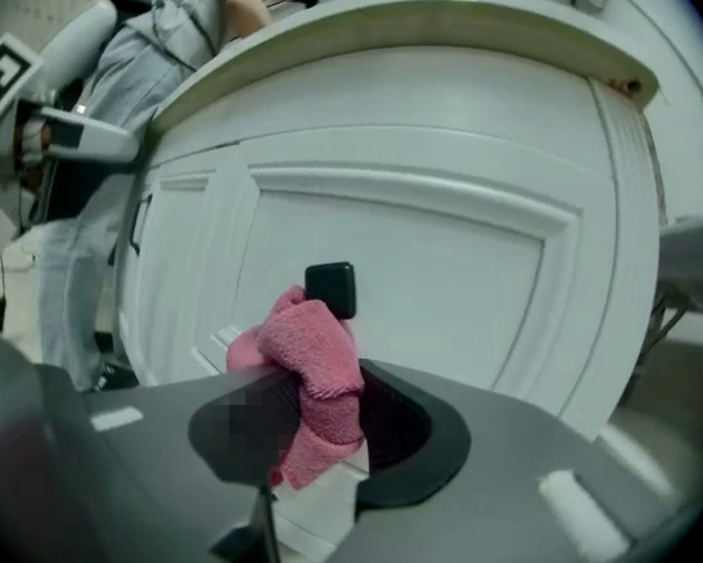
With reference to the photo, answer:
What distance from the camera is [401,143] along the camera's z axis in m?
0.094

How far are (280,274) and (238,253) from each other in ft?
0.154

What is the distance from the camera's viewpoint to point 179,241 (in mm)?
184

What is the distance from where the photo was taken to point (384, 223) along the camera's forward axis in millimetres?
104

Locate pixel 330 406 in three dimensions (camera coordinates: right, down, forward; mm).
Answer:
(-9, 63, 89)

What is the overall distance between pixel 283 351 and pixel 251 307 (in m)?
0.069

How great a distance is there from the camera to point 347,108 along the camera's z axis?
0.106m

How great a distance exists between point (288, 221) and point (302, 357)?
0.294 ft

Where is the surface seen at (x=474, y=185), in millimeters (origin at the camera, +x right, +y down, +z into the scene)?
(63, -47, 84)

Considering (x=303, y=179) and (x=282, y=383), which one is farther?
(x=303, y=179)

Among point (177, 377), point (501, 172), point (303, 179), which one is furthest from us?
point (177, 377)

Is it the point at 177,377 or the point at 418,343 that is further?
the point at 177,377

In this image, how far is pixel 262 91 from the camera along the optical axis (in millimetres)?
134

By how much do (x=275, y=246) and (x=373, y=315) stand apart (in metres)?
0.083

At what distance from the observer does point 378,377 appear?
8.6 cm

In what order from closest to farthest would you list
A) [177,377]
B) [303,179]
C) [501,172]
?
[501,172] → [303,179] → [177,377]

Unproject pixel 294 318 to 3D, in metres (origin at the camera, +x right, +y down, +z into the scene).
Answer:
(-0.028, 0.019, 0.093)

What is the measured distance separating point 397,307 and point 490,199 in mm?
73

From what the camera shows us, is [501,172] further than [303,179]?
No

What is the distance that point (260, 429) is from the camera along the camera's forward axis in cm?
6.6

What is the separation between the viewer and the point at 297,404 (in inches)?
3.70

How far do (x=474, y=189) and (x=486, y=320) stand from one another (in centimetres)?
6.6

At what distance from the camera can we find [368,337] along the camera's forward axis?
11.1 cm
